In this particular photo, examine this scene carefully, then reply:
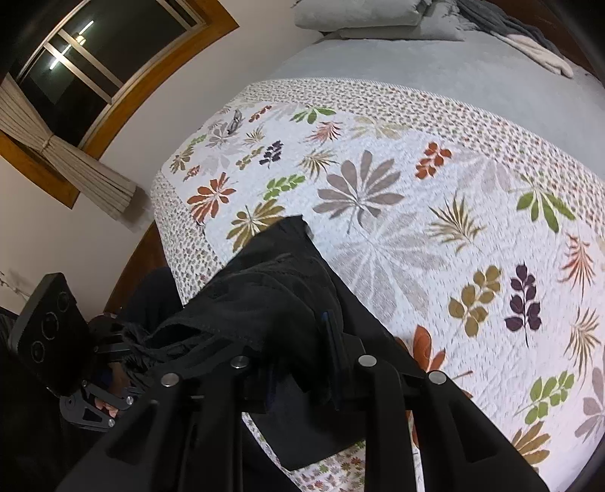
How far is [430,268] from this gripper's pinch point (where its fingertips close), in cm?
23.2

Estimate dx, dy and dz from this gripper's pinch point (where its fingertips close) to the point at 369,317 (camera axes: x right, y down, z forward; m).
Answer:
(0.081, 0.036, 0.139)

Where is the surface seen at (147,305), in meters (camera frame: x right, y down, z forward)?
(-0.376, 0.116, 0.470)

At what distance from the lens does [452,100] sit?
1.253 ft

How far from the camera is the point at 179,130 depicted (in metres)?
1.249

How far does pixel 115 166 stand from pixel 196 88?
29.56 inches

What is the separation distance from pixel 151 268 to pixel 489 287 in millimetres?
1948

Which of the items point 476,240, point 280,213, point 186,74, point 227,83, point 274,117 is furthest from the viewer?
point 227,83

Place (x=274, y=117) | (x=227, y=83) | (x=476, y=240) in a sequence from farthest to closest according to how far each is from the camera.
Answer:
(x=227, y=83)
(x=274, y=117)
(x=476, y=240)

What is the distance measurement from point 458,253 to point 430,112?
36.8 cm

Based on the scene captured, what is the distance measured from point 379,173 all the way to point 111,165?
1592 mm

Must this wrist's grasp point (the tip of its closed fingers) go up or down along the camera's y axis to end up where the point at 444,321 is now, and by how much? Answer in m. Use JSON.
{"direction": "down", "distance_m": 0.043}

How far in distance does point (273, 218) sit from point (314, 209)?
85 mm

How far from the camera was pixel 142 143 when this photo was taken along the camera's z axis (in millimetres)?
1127

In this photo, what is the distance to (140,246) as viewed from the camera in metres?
1.508

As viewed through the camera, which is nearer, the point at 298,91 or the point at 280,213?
the point at 280,213

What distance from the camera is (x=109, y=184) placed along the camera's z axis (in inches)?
39.63

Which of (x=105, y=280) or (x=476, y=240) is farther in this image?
(x=105, y=280)

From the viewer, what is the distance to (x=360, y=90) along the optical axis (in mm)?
544

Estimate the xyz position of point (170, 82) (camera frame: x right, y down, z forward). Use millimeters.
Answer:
(-849, -1134, 995)

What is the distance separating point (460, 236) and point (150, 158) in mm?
1693

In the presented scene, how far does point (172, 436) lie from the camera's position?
0.046 metres

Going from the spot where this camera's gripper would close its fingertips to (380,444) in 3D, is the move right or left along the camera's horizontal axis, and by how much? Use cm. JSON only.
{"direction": "right", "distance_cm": 1.9}

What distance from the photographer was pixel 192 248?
0.534 metres

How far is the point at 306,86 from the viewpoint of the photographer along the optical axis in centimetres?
67.0

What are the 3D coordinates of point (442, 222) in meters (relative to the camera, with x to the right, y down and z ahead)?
(0.210, -0.054, 0.301)

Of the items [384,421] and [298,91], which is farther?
[298,91]
